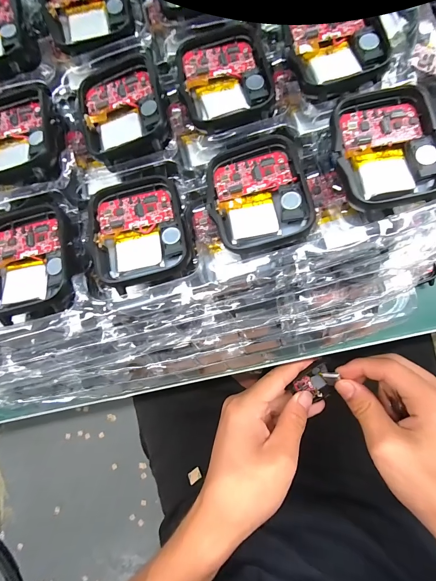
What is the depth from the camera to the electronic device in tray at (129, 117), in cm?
12.1
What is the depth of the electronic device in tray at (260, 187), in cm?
11.0
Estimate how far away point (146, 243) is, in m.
0.11
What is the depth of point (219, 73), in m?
0.12
